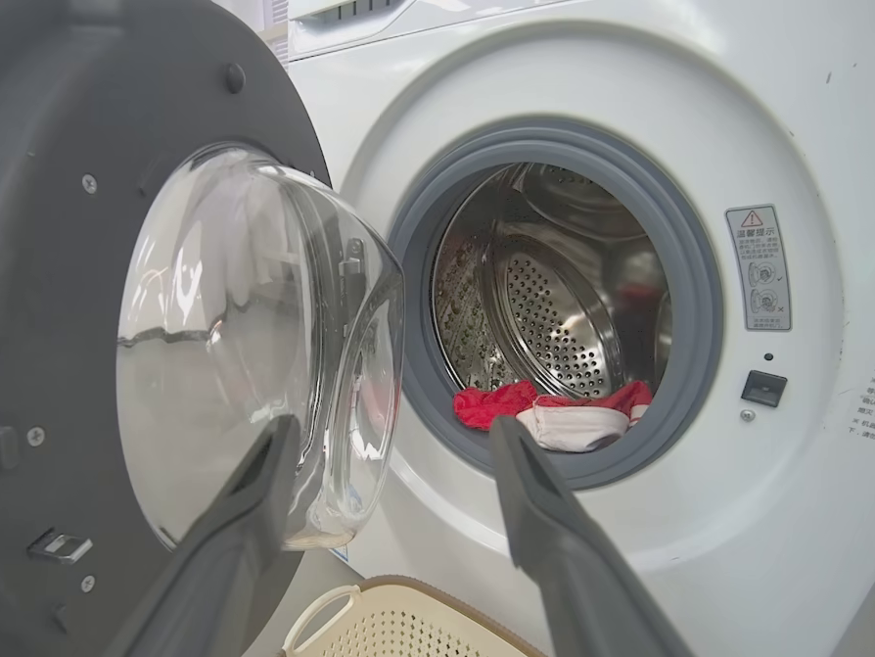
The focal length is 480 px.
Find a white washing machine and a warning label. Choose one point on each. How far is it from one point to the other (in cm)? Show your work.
White washing machine: pixel (673, 184), depth ~ 32.5 cm
Warning label: pixel (752, 221), depth ~ 29.7 cm
Gap across the image ~ 4.7 cm
Depth gap = 32.5 - 29.7 = 2.8 cm
Distance = sqrt(gap across the image**2 + depth gap**2) = sqrt(4.7**2 + 2.8**2) = 5.5 cm
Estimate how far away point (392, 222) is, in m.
0.505
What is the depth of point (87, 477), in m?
0.196
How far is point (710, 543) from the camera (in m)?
0.350
